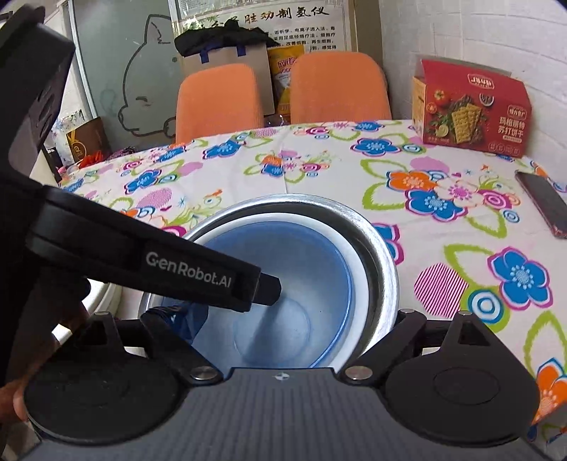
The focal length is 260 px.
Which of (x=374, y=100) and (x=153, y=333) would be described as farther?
(x=374, y=100)

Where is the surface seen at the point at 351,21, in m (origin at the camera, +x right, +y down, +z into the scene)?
(0.345, -1.082, 1.009)

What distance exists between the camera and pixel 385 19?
90.8 centimetres

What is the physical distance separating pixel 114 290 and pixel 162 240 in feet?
0.615

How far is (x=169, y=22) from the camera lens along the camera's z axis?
103.8 cm

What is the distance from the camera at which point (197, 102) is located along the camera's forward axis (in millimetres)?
901

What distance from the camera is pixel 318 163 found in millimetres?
385

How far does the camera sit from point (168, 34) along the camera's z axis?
1089 millimetres

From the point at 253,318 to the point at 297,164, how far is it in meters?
0.294

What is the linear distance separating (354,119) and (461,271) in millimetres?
825

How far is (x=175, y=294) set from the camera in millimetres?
76

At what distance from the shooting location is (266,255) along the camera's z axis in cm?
15.1

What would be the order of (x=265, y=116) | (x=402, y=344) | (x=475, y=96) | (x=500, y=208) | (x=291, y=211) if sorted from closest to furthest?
(x=402, y=344), (x=291, y=211), (x=500, y=208), (x=475, y=96), (x=265, y=116)

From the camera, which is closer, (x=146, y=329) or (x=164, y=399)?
(x=164, y=399)

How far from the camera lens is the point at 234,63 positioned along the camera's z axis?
3.424 feet

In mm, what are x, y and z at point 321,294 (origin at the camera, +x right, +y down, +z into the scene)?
(19, 32, 133)

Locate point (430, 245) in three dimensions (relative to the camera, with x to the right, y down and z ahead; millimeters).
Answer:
(140, 13, 227)

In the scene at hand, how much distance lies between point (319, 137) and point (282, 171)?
15.1 centimetres

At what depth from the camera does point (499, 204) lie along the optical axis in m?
0.257

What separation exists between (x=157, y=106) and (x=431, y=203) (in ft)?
5.418

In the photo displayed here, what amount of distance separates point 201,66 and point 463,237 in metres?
1.283

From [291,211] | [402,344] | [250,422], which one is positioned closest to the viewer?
[250,422]

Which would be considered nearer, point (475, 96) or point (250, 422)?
point (250, 422)
